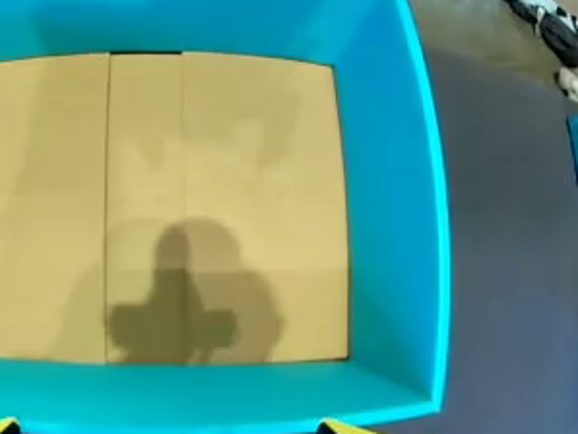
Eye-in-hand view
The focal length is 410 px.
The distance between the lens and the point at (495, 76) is 47.5 cm.
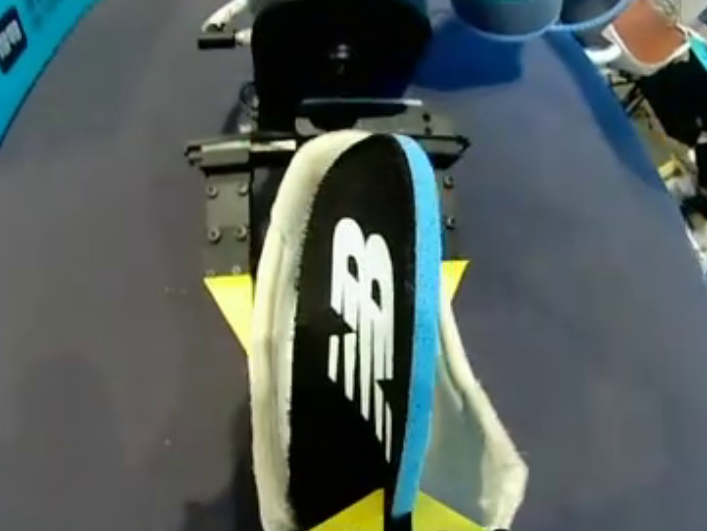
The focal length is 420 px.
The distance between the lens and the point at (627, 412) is 21.4 cm.
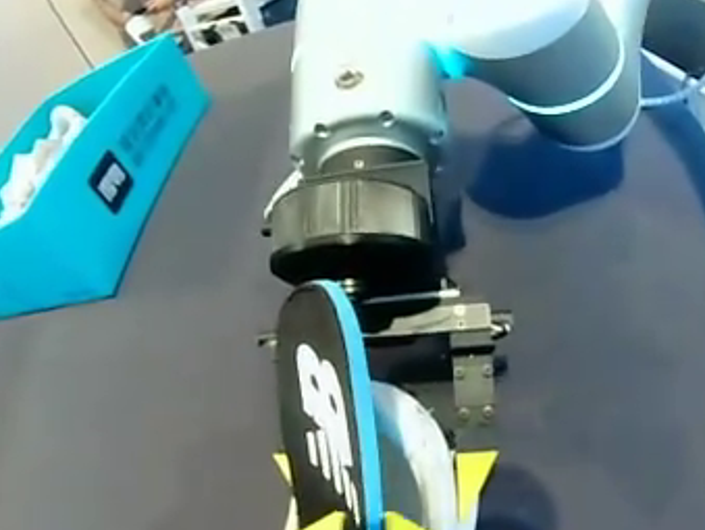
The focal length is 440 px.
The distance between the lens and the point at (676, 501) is 18.0 cm.
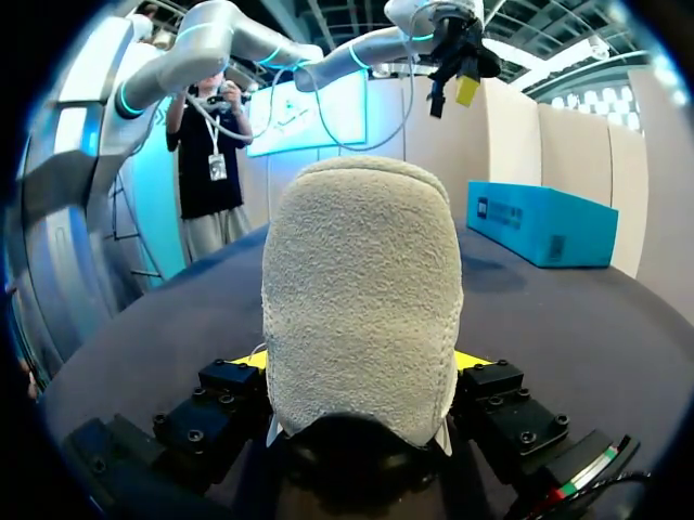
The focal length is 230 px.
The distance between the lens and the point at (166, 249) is 169.0 cm.
